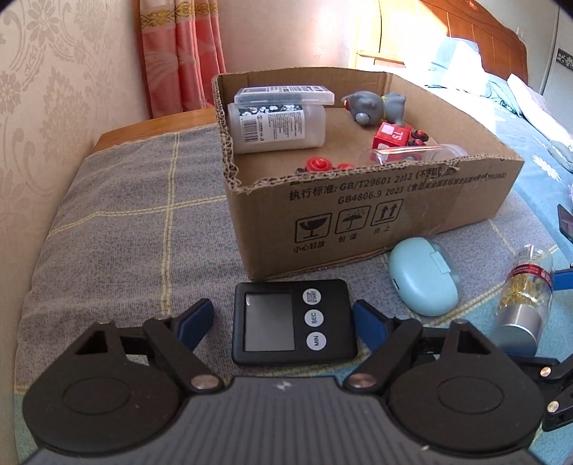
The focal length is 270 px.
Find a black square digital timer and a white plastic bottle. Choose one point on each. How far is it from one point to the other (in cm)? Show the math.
Black square digital timer: at (287, 322), depth ≈ 14.6 cm
White plastic bottle: at (275, 126), depth ≈ 21.2 cm
Gap in the image plane ≈ 14.3 cm
Depth gap = 21.2 - 14.6 = 6.6 cm
Distance = √(gap in the image plane² + depth gap²) = √(14.3² + 6.6²) = 15.7 cm
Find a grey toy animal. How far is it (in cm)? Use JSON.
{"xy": [367, 107], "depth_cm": 26.8}
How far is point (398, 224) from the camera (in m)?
0.165
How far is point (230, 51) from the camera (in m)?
1.035
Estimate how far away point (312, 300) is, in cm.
15.4
